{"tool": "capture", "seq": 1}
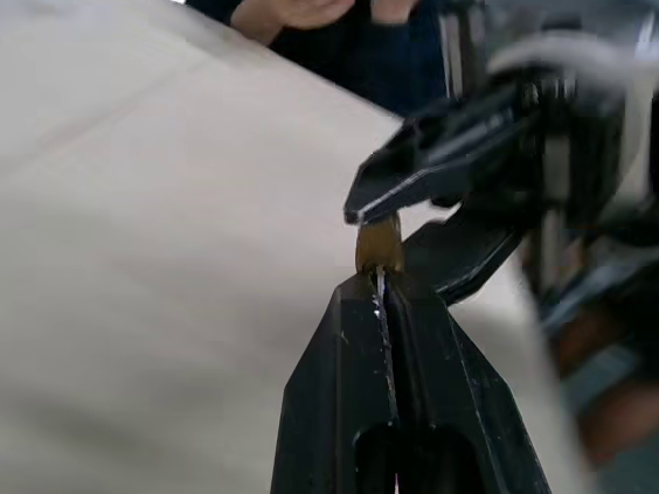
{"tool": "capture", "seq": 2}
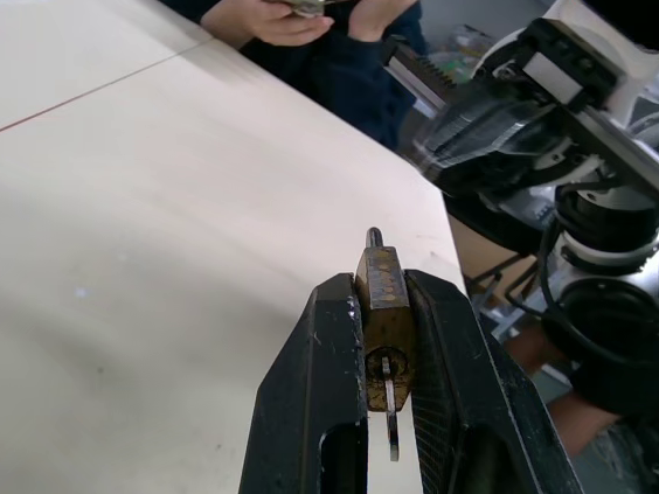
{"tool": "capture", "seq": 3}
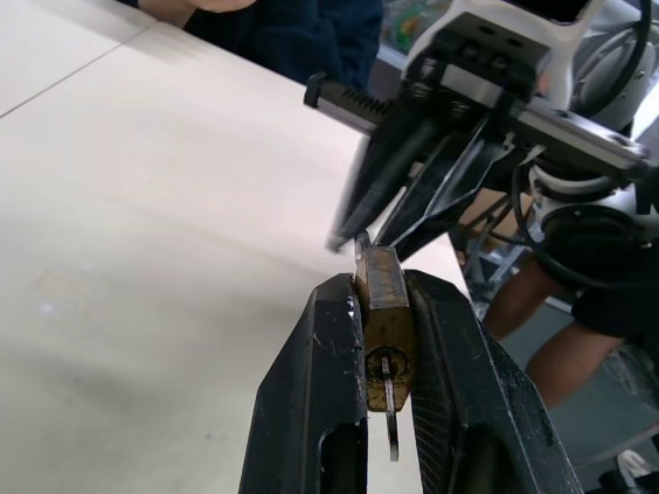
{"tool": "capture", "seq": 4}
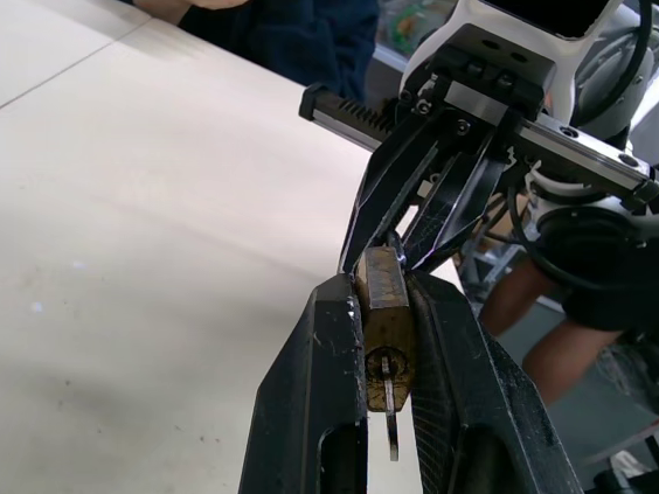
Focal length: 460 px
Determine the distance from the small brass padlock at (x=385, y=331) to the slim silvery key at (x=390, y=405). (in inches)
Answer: Just about 0.6 inches.
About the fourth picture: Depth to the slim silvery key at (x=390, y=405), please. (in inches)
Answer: Around 3.4 inches.
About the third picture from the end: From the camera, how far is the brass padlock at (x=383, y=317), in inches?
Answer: Approximately 3.3 inches.
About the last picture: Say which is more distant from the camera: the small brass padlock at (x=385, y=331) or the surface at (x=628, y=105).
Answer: The surface at (x=628, y=105) is deeper.
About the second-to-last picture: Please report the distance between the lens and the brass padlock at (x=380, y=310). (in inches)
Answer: The depth is 3.3 inches.
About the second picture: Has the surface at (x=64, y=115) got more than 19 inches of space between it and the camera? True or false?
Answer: false
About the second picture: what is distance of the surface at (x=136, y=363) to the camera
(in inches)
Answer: 8.3 inches from the camera.
